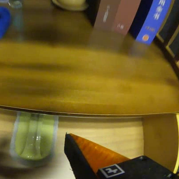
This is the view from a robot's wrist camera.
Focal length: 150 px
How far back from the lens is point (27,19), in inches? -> 9.2in
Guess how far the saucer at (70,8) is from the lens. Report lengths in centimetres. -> 27.3cm
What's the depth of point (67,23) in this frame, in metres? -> 0.255m
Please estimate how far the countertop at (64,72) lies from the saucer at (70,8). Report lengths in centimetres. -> 19.7cm
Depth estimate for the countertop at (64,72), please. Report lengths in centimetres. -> 18.5cm
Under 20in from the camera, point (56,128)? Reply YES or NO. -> YES
